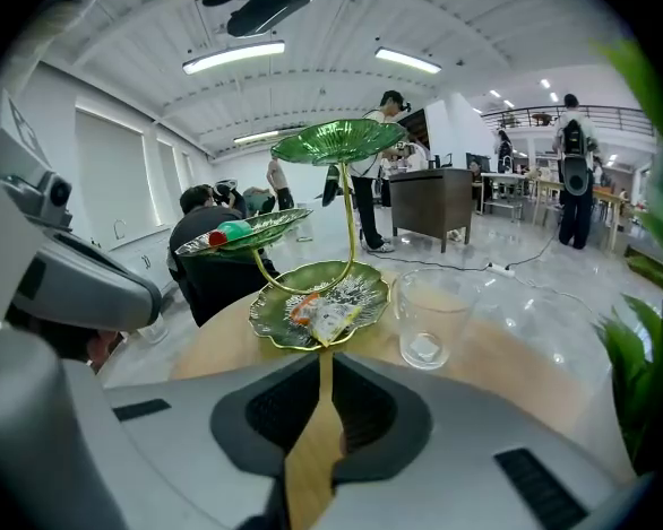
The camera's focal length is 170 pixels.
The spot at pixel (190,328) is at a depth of 1.00 m.
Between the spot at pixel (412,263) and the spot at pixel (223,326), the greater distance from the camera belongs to the spot at pixel (412,263).
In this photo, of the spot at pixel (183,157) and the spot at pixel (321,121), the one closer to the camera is the spot at pixel (183,157).
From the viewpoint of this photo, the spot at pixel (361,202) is 1.58 m away.
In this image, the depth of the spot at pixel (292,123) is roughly 3.58 m.
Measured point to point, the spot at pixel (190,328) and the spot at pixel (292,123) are 4.84 m apart.
